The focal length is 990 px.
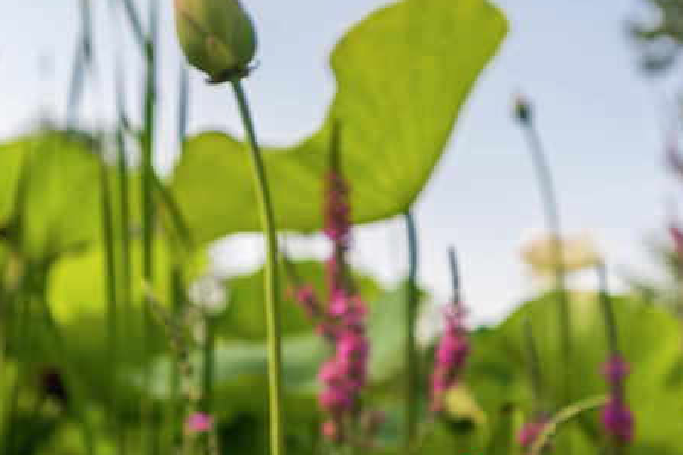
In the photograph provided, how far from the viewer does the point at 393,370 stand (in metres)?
1.23

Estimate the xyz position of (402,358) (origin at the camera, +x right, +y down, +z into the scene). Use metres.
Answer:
(0.07, 0.15, 1.15)

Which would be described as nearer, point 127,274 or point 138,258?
point 127,274

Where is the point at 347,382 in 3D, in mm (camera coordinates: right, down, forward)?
(4, 103, 653)

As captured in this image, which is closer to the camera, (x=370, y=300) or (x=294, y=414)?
(x=294, y=414)

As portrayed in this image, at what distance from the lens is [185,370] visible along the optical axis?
21.1 inches

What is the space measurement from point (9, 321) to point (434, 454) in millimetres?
507

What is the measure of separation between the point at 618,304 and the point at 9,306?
2.74 feet

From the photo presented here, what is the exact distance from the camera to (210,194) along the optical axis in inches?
35.0

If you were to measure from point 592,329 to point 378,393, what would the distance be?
347 millimetres

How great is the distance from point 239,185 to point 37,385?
52cm

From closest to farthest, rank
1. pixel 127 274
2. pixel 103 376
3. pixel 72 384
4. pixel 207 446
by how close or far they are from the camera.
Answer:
pixel 207 446 → pixel 127 274 → pixel 72 384 → pixel 103 376

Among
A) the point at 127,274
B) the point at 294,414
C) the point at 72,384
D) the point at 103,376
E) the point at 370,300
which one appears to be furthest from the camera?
the point at 370,300

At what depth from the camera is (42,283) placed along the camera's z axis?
3.60ft

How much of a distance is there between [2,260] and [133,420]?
451 millimetres

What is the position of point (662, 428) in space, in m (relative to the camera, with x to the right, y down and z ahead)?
(0.45, 0.28, 1.38)

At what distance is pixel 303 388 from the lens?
1101 mm

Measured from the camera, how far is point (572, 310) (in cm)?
151

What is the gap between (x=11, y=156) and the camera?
1.62 m

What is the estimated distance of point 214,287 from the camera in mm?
1583

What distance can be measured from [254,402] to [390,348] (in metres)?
0.19

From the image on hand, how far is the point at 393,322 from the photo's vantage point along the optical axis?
52.0 inches

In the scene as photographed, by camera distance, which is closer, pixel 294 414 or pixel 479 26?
pixel 479 26
